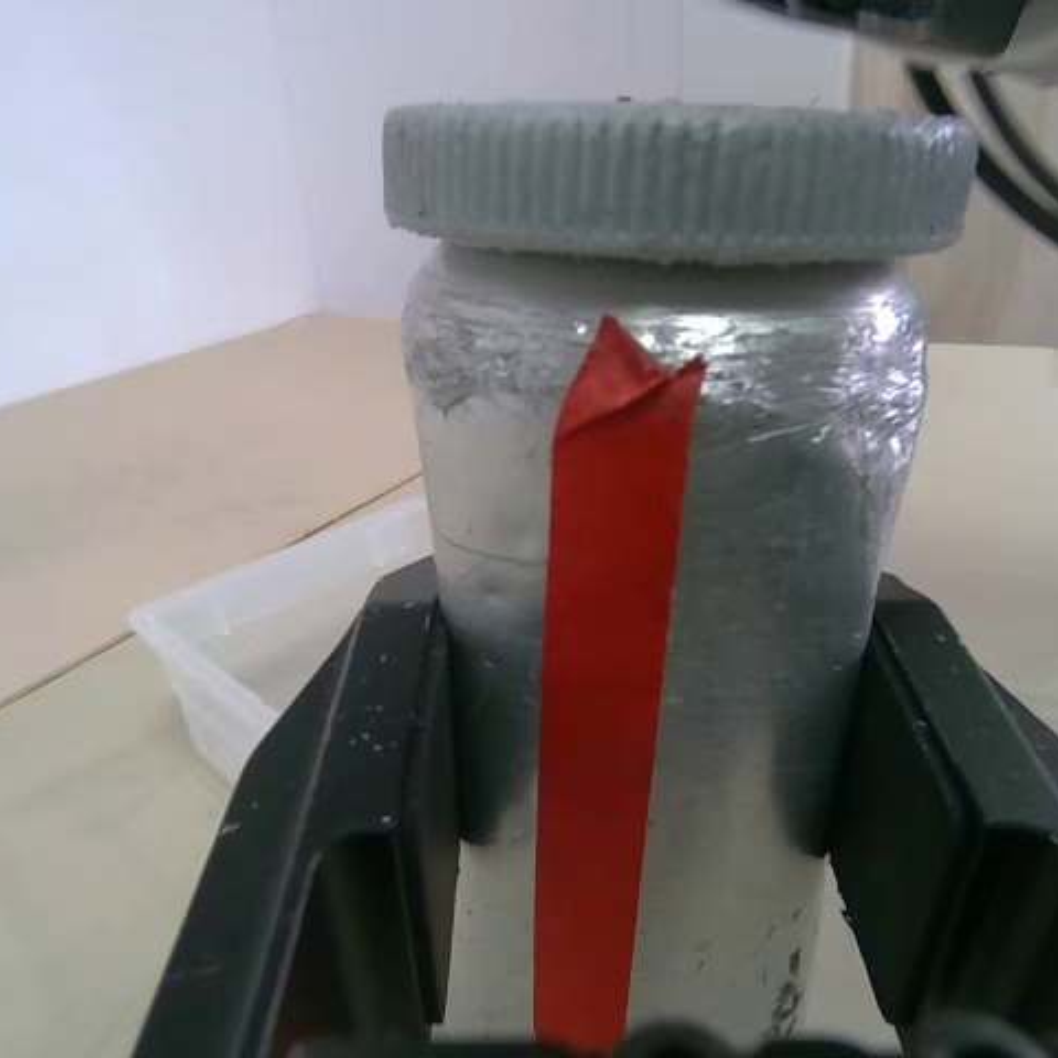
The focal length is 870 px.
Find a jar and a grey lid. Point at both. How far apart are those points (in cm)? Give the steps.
Jar: at (741, 232), depth ≈ 5.8 cm
Grey lid: at (653, 181), depth ≈ 5.7 cm
Difference in the image plane ≈ 0.7 cm
Depth difference = 5.8 − 5.7 = 0.1 cm
Total distance = √(difference in the image plane² + depth difference²) = √(0.7² + 0.1²) = 0.7 cm
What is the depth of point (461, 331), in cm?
6.5
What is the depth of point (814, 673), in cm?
7.0
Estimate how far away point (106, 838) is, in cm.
21.6
